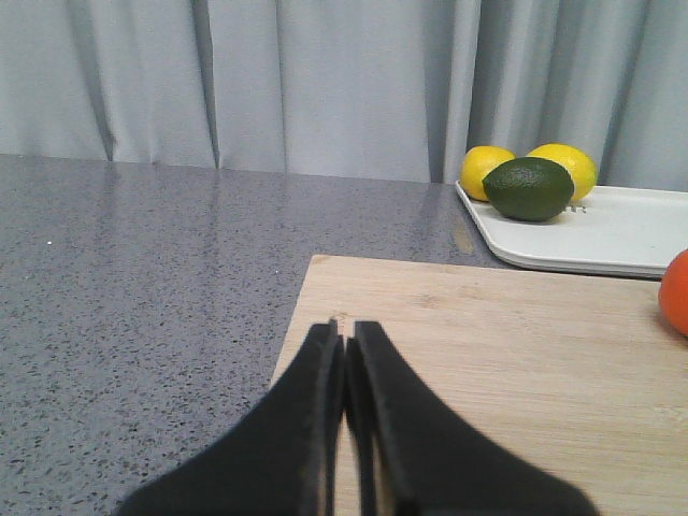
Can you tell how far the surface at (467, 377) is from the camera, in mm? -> 258mm or so.
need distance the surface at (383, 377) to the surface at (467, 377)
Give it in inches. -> Somewhere around 7.0in.
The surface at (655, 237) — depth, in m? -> Roughly 0.525m.
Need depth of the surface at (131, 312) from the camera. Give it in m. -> That's 0.333m.
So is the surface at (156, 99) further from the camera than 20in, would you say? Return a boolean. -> True
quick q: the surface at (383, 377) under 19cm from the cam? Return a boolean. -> True
